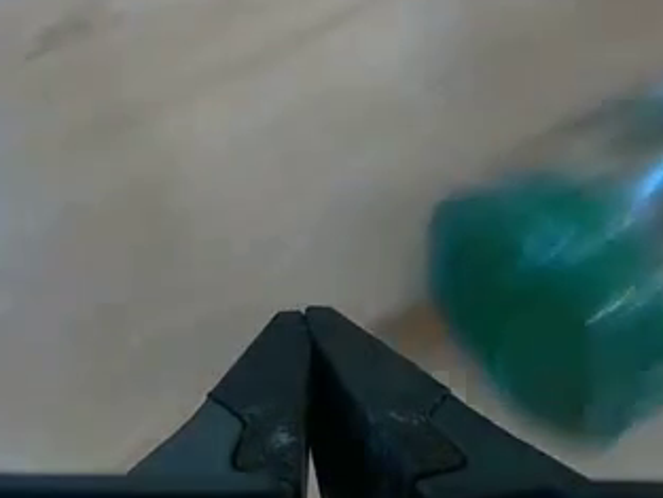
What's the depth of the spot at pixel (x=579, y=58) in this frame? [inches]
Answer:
5.5 in
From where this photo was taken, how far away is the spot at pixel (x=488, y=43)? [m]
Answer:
0.132 m
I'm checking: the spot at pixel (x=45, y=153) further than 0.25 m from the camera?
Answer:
no
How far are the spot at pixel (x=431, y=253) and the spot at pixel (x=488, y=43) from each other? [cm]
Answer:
4.1 cm
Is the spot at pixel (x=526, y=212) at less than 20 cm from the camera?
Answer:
yes
